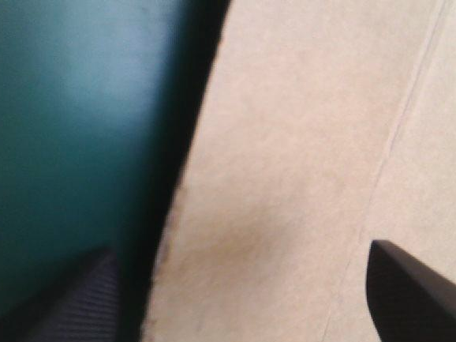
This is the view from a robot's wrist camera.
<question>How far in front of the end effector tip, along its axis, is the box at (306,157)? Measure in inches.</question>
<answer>1.2</answer>
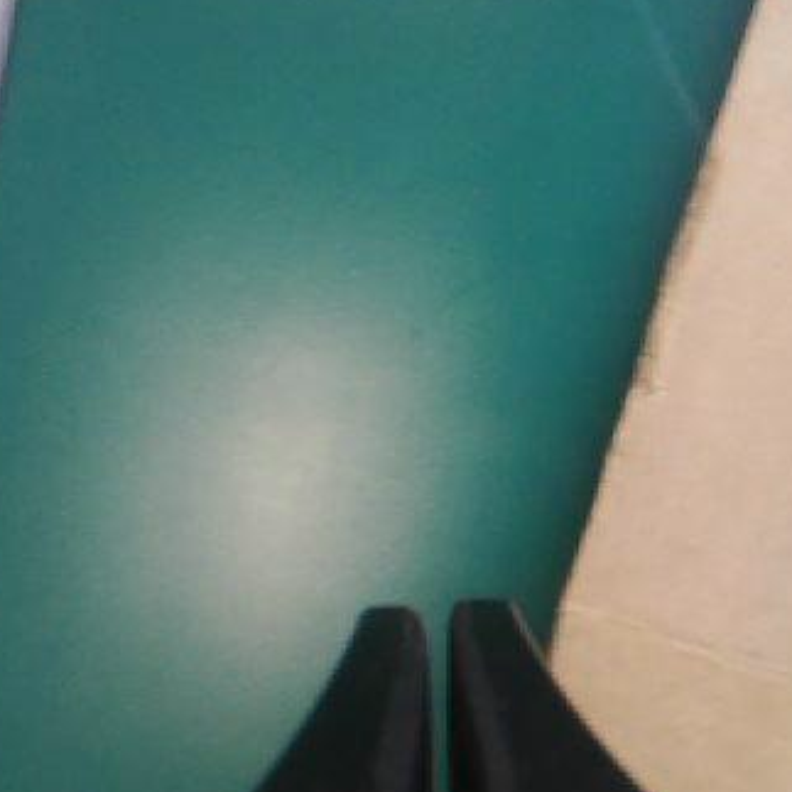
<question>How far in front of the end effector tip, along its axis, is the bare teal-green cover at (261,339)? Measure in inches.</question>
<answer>6.3</answer>
